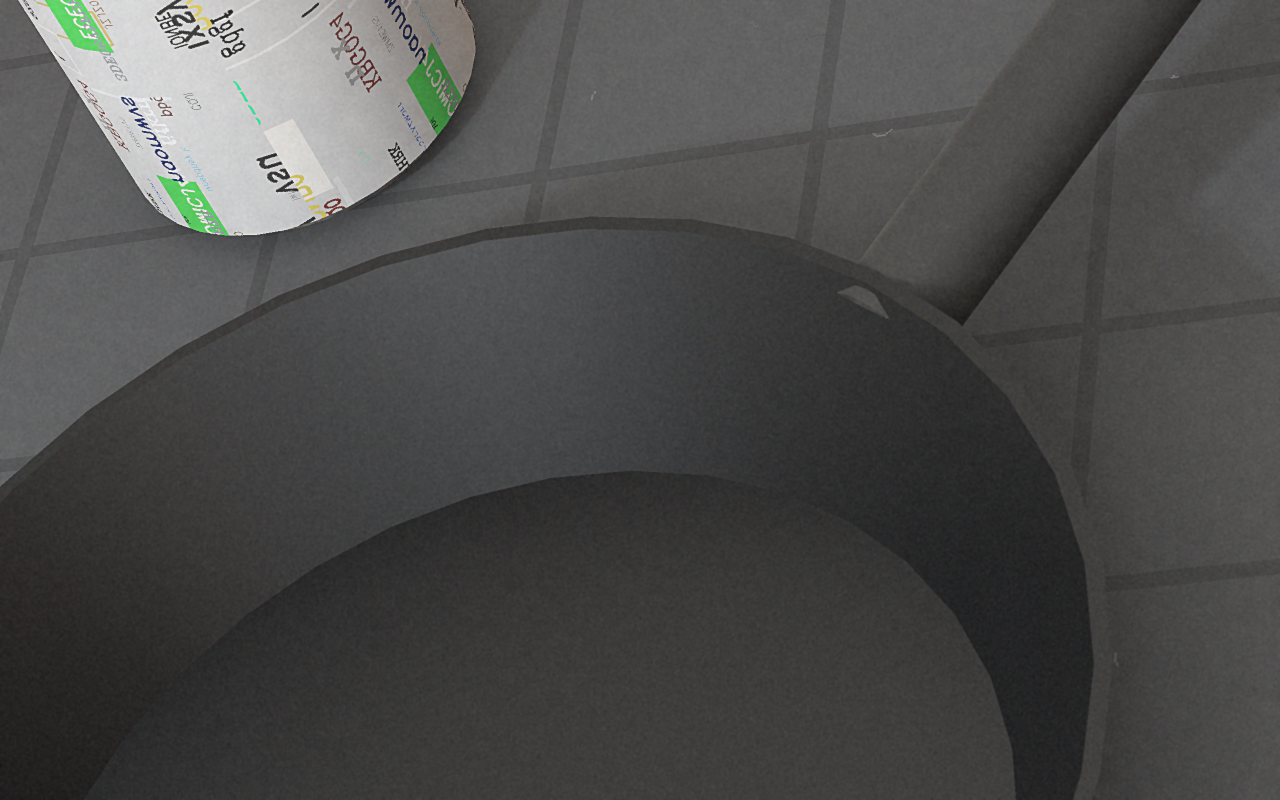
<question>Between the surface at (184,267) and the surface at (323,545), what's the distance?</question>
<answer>It's about 99 mm.</answer>
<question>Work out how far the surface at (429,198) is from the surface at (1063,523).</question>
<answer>Roughly 212 mm in a straight line.</answer>
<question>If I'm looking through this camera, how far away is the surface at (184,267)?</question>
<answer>It's roughly 837 mm from the lens.</answer>
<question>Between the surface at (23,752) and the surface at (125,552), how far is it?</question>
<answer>The distance is about 42 mm.</answer>
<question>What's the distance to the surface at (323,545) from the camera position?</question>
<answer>762 mm, roughly.</answer>
